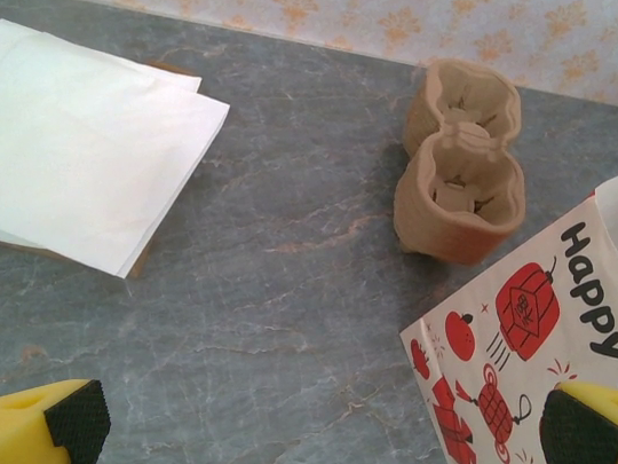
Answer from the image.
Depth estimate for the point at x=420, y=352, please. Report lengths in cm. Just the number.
40.3
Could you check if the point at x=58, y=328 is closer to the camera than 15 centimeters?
no
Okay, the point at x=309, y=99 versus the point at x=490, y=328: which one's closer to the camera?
point at x=490, y=328
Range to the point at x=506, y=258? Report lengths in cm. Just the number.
27.4
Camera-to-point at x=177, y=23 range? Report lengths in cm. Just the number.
58.0
